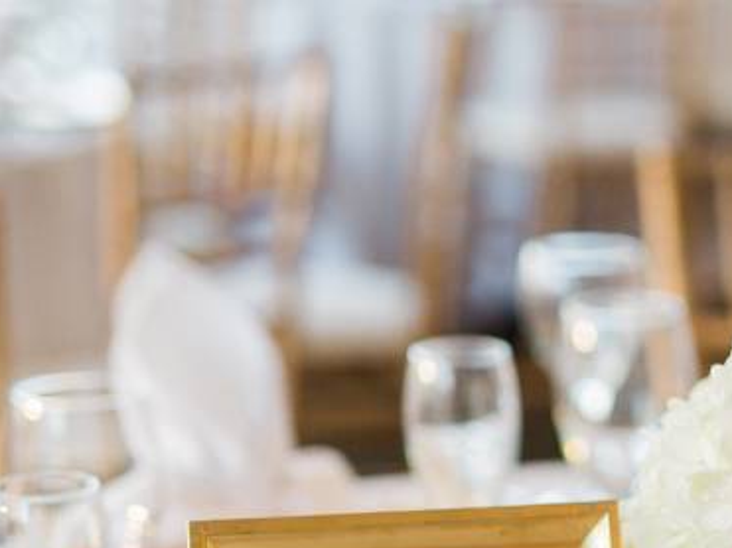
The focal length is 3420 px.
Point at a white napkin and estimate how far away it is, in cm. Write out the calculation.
Pixel: (208, 411)
Edges: (148, 245), (243, 513)
Size in pixels = √((243 − 148)² + (513 − 245)²) = 284 px
Actual size ≈ 17.3 cm
Depth = focal length × actual size ÷ size in pixels = 3420 × 17.3 ÷ 284 = 208.3 cm
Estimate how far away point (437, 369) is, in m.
1.959
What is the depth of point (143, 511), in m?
1.926
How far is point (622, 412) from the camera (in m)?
2.039
